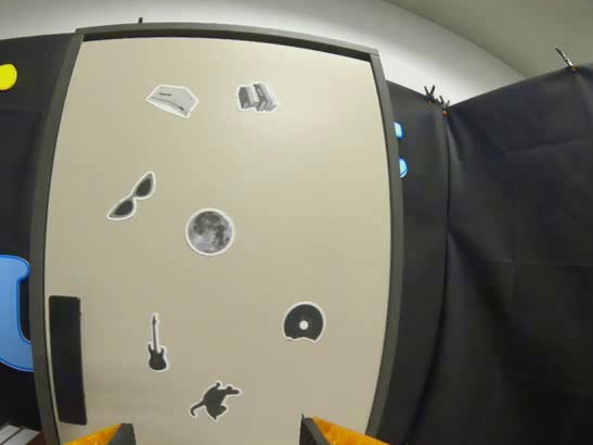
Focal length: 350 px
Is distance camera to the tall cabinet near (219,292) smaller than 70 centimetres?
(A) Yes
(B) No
A
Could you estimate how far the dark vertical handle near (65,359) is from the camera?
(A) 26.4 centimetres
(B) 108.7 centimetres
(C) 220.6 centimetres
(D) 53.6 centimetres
A
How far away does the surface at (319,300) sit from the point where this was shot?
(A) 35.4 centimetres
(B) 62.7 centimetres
A
